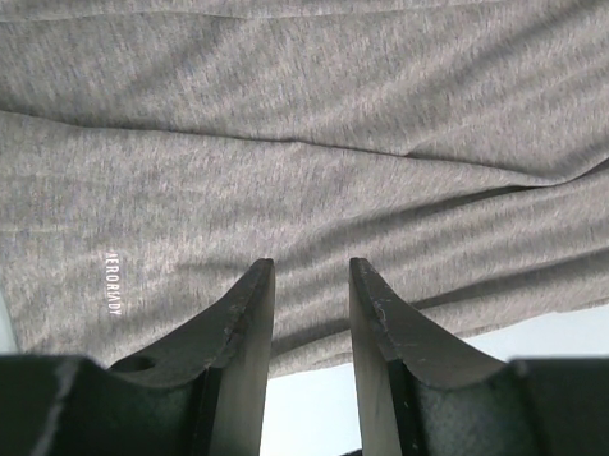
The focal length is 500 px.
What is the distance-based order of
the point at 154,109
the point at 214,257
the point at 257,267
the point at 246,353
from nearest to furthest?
1. the point at 246,353
2. the point at 257,267
3. the point at 154,109
4. the point at 214,257

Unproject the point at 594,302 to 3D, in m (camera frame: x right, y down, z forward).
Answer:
(0.206, 0.053, 0.343)

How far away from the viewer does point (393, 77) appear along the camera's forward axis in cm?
23.6

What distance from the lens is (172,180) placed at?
226mm

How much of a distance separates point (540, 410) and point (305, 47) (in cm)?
20.9

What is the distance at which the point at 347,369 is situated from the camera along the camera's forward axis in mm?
317

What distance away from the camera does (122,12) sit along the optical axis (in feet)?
0.61

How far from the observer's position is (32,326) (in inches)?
9.48

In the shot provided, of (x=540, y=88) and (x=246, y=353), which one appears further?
(x=540, y=88)

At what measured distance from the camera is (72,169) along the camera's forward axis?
209 mm

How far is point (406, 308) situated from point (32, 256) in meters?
0.19

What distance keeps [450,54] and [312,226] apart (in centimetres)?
11.0

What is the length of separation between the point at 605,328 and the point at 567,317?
0.158ft

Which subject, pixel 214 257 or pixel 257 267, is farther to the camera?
pixel 214 257

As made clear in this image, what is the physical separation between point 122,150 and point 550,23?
217 mm

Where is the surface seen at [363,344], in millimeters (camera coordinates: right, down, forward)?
(12, 24, 101)

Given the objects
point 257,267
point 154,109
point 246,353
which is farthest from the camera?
point 154,109

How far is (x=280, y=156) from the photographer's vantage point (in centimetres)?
23.5

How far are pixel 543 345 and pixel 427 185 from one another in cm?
18.6

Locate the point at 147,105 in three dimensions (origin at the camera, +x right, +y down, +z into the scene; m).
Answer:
(-0.067, -0.053, 0.211)

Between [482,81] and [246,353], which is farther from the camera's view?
[482,81]

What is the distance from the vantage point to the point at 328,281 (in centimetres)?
27.7

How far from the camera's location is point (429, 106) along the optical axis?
9.65 inches
